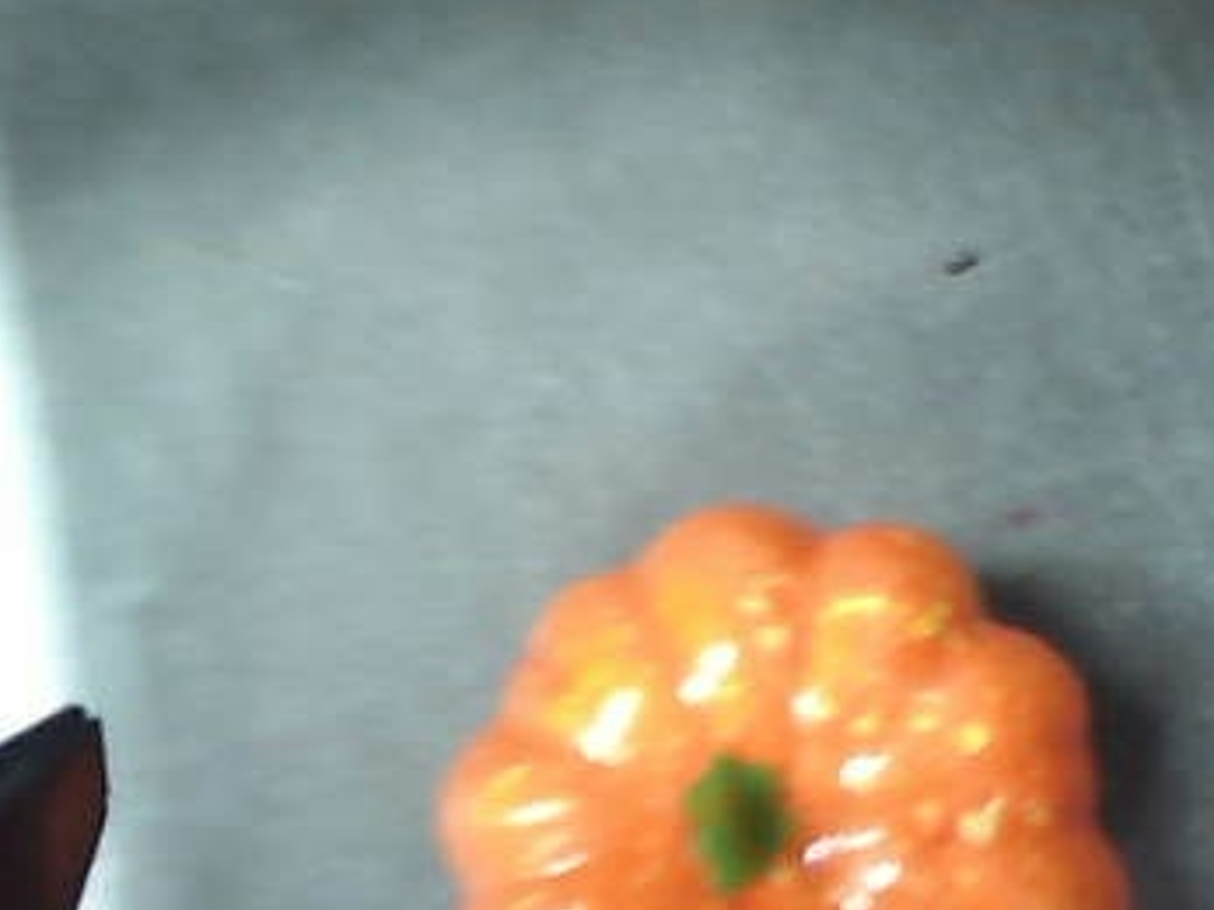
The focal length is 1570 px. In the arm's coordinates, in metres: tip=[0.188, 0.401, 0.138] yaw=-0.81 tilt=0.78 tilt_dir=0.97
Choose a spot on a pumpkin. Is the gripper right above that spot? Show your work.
Pumpkin: at (778, 855)
Spot straight below the gripper: (780, 837)
Gap right in the picture ≈ 0.000 m
Gap up in the picture ≈ -0.001 m
Picture right, in the arm's axes = (cos(yaw), sin(yaw)) = (cos(-0.81), sin(-0.81)) = (0.689, -0.724)
Picture up, in the arm's axes = (-sin(yaw), cos(yaw)) = (0.724, 0.689)
Move = gap right · picture right + gap up · picture up = 0.000 · (0.689, -0.724) + (-0.001) · (0.724, 0.689) = (-0.001, -0.001) m
Target = tip + move = (0.188, 0.401) + (-0.001, -0.001) = (0.187, 0.400) m
Distance to move = √((-0.001)² + (-0.001)²) = 0.001 m
Lined up (within 0.02 m)? 0.001 < 0.02, so yes
